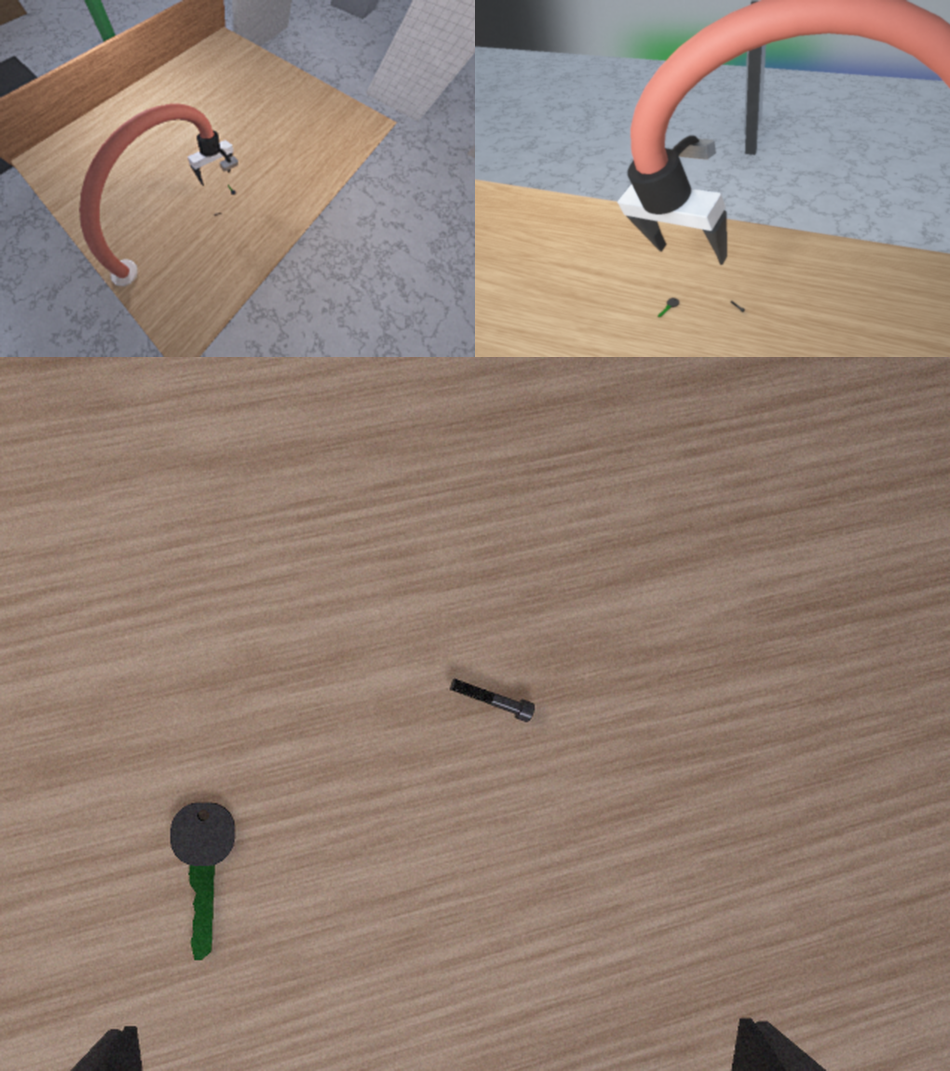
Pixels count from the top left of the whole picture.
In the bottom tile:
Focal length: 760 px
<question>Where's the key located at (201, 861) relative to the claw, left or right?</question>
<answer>left</answer>
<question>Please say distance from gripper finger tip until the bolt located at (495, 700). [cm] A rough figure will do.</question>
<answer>16 cm</answer>
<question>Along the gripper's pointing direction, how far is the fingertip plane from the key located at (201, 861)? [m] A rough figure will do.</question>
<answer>0.13 m</answer>
